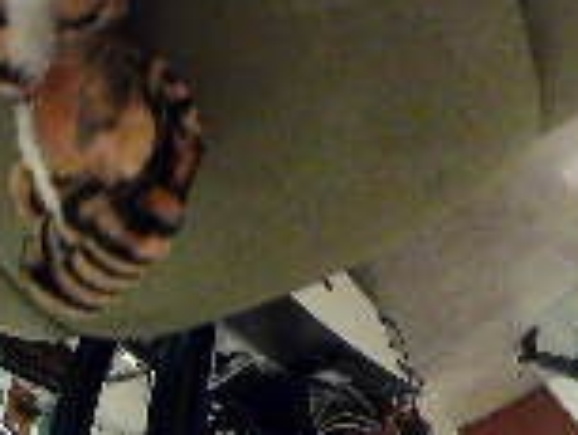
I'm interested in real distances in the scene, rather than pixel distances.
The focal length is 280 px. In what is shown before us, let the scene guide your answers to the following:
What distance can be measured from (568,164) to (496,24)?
103.8 centimetres

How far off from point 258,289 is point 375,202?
0.11 metres

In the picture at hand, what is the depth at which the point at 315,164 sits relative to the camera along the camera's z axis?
6.41 inches

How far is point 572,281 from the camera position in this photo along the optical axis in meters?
1.26

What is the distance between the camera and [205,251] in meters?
0.20

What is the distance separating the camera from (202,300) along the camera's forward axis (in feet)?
0.79

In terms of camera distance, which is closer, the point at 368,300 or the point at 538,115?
the point at 538,115

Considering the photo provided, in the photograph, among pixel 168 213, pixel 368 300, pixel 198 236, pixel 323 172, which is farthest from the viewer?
pixel 368 300

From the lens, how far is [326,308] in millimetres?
511

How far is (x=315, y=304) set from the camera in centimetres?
47.6

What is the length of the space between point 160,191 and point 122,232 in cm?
1.9

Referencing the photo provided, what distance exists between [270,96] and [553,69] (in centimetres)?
19.6

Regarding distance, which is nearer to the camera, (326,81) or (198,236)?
(326,81)

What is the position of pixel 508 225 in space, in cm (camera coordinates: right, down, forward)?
(72.2, 9.7, 85.0)

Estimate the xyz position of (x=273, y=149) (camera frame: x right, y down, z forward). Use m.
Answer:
(-0.009, -0.036, 0.157)

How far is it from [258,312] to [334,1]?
0.40 meters

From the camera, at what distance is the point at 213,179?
0.17 meters

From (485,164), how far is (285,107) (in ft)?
0.47

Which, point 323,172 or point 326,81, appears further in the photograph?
point 323,172

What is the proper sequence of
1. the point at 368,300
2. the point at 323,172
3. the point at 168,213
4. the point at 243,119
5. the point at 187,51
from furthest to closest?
the point at 368,300, the point at 323,172, the point at 243,119, the point at 187,51, the point at 168,213

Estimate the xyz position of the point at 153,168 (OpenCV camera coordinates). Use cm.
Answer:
(-4.7, -1.3, 9.9)

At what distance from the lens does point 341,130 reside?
150mm

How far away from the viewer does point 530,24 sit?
0.352ft
